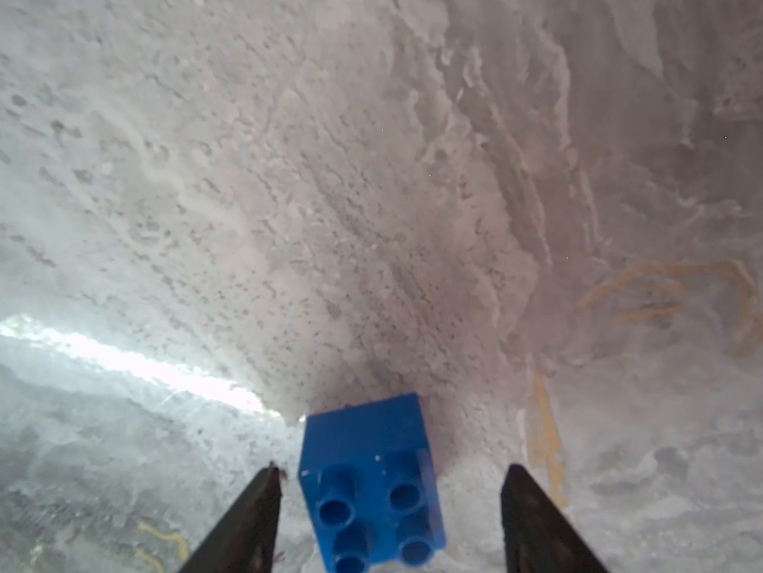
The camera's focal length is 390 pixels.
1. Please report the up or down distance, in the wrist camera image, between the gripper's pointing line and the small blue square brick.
0.5 centimetres up.
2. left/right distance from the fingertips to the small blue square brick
0.5 centimetres left.
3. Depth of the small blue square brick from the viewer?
Around 9.2 centimetres.
